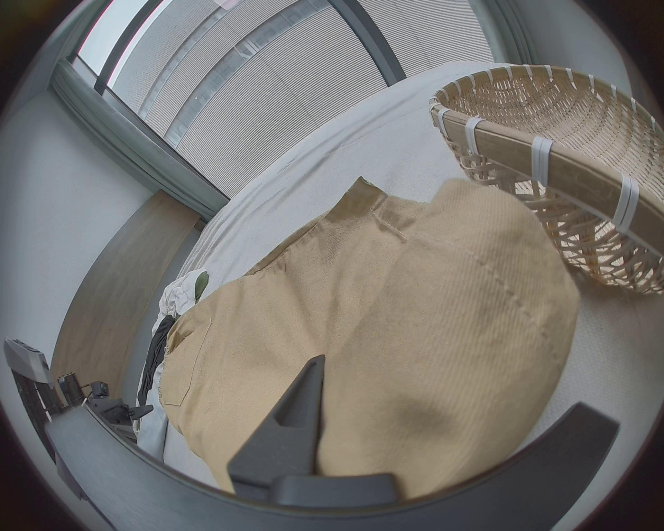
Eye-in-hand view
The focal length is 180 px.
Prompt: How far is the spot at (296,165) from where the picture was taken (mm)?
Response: 486

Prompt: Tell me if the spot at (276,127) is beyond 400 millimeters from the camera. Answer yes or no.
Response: Yes.

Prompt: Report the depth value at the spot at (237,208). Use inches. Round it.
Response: 28

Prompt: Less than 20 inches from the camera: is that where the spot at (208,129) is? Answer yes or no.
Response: No.

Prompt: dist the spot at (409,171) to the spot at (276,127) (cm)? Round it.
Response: 110

